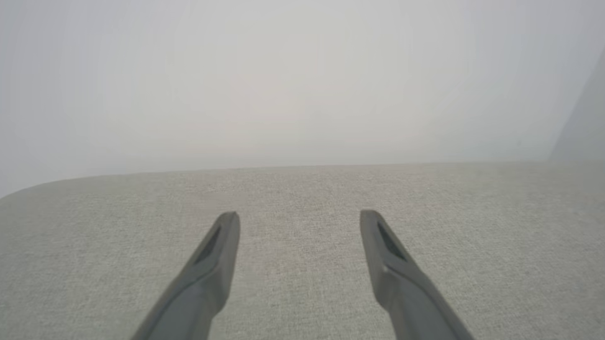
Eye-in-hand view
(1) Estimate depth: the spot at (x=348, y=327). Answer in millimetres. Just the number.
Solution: 187
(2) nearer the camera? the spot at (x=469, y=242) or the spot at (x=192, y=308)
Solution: spot at (x=192, y=308)
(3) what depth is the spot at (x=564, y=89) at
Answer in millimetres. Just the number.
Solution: 618
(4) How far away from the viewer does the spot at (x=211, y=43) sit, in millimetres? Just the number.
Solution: 464
